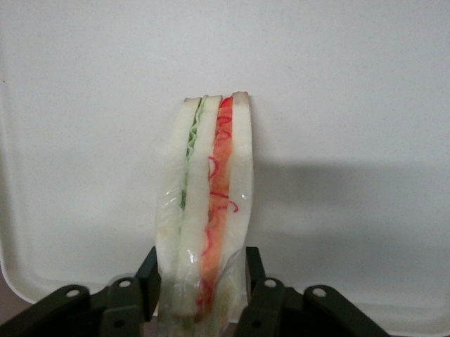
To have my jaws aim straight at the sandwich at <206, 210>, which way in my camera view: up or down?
Up, in the camera frame.

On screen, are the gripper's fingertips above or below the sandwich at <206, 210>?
In the picture, the gripper's fingertips are below the sandwich at <206, 210>.

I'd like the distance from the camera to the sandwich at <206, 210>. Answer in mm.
Roughly 144 millimetres from the viewpoint.

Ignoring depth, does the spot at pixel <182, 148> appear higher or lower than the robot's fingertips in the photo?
The spot at pixel <182, 148> is higher in the photo.

